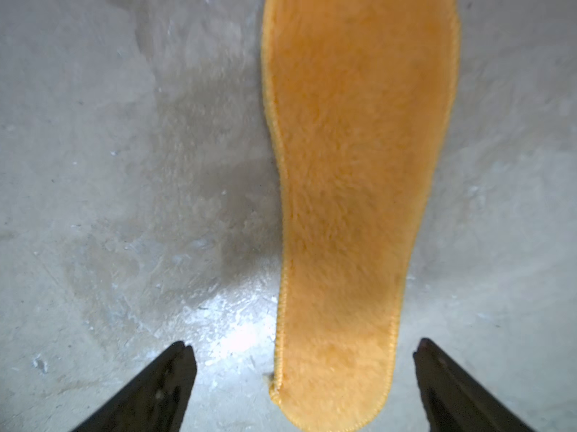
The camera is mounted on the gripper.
Going by the hand-eye camera, the hand must shift toward the loose insole seen at (361, 168) up.
The forward offset of the loose insole seen at (361, 168) from the gripper's fingertips along the approach axis is 4 centimeters.
Seen from the wrist camera, the loose insole seen at (361, 168) is offset from the fingertips by 3 centimeters right.
